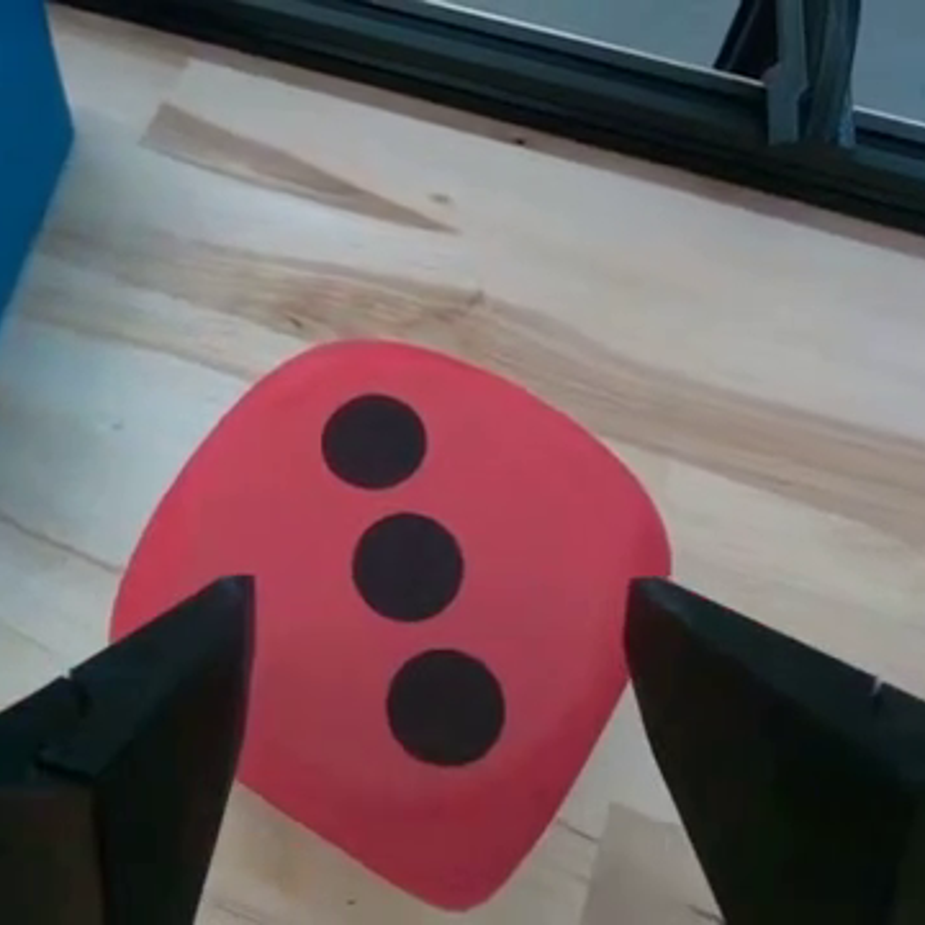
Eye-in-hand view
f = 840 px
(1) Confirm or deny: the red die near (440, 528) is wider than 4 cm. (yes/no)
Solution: Yes.
